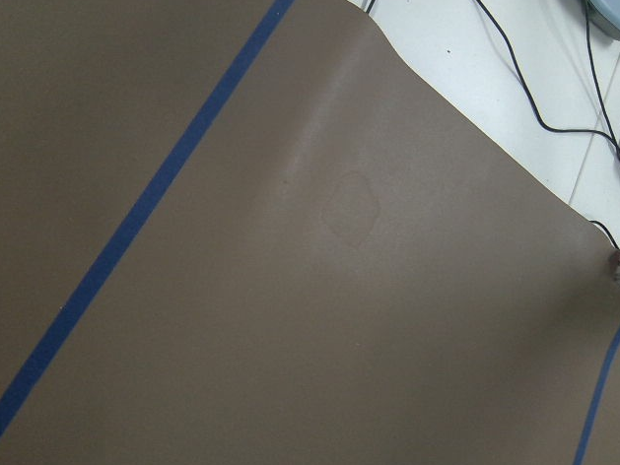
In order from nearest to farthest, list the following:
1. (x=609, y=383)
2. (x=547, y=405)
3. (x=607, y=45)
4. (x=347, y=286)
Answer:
1. (x=347, y=286)
2. (x=547, y=405)
3. (x=609, y=383)
4. (x=607, y=45)

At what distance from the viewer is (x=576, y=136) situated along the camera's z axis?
22.83 inches

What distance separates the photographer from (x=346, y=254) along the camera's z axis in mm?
314

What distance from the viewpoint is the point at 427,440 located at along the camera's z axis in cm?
32.7

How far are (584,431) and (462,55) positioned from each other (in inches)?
15.65

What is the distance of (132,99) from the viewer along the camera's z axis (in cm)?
26.6

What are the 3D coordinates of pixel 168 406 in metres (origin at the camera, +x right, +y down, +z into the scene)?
(-0.080, 0.099, 0.259)

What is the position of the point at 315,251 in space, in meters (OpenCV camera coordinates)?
(0.004, 0.013, 0.305)

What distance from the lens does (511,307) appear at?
370 millimetres

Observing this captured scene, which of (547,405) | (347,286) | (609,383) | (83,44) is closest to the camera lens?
(83,44)

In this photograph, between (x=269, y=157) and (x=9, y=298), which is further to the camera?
(x=269, y=157)

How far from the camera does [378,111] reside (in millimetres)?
335

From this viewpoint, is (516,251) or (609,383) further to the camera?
(609,383)

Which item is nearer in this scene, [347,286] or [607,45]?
[347,286]

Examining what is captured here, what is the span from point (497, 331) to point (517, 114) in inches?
11.79

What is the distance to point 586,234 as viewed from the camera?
16.24 inches

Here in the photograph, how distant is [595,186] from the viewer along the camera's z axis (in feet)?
1.924

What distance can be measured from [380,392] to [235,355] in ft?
0.355

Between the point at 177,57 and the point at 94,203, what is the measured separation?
4.01 inches

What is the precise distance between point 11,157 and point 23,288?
69 millimetres

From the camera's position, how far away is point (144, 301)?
0.259 metres

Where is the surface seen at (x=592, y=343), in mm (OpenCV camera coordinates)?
(251, 99, 404)

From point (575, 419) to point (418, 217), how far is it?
0.229m
